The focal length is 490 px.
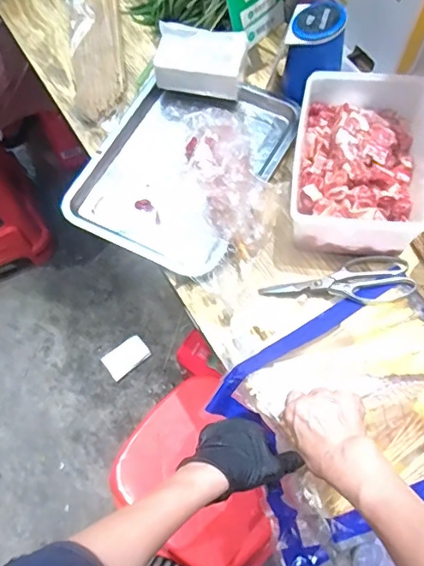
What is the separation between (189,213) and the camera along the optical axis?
2.413ft

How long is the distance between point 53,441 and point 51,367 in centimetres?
20.8

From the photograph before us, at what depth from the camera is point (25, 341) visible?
4.507 ft

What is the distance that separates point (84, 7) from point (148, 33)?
113 mm

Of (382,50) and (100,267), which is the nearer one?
(382,50)

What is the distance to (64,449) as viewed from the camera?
47.84 inches

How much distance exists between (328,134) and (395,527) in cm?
55.0

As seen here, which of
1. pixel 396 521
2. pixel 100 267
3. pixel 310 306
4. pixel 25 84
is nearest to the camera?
pixel 396 521

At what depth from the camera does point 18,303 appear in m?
1.41

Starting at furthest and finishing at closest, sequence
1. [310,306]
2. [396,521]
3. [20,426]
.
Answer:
[20,426], [310,306], [396,521]

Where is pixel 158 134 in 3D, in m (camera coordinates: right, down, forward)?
(-0.084, -0.225, 0.786)

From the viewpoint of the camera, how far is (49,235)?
1.42 meters

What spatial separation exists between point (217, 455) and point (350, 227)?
13.76 inches

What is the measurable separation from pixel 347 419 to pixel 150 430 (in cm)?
41.5

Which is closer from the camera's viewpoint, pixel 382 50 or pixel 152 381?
pixel 382 50

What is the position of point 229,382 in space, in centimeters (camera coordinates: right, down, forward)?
(2.0, 12.2, 58.5)

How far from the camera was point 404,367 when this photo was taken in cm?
58.7

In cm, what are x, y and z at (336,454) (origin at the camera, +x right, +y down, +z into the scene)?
(11.1, 15.4, 42.9)

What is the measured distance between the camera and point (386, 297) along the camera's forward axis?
64.0 centimetres

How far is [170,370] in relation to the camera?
1.32 metres

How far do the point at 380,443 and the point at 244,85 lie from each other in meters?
0.56

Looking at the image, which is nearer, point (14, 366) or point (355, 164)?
point (355, 164)

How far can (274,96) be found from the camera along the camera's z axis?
81.0cm
